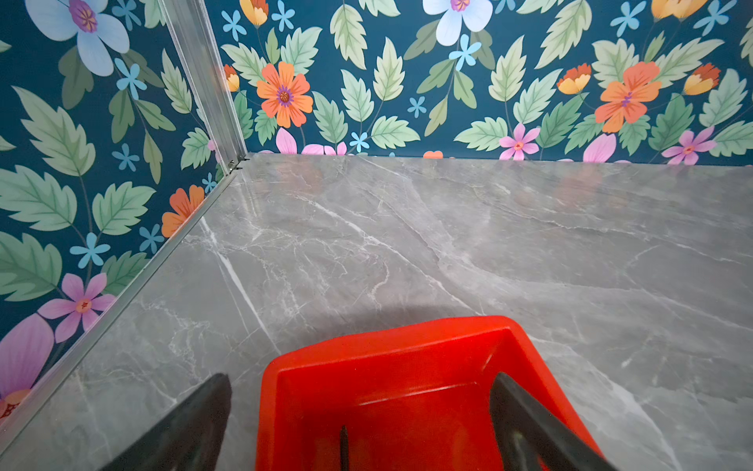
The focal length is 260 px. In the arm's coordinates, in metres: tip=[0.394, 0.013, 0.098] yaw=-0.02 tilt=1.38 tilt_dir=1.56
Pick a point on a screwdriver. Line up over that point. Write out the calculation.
Screwdriver: pixel (343, 449)
Going straight down, the gripper lands at: (368, 459)
Error right in the picture ≈ -0.014 m
Error up in the picture ≈ 0.005 m
Picture right, in the arm's axes = (cos(yaw), sin(yaw)) = (cos(-0.02), sin(-0.02)) = (1.000, -0.020)
Picture up, in the arm's axes = (-sin(yaw), cos(yaw)) = (0.020, 1.000)
Move = error right × picture right + error up × picture up = -0.014 × (1.000, -0.020) + 0.005 × (0.020, 1.000) = (-0.014, 0.005) m
Target = tip + move = (0.394, 0.013) + (-0.014, 0.005) = (0.380, 0.018) m
Distance to move = √((-0.014)² + 0.005²) = 0.015 m
Already lined up (within 0.02 m)? 0.015 < 0.02, so yes
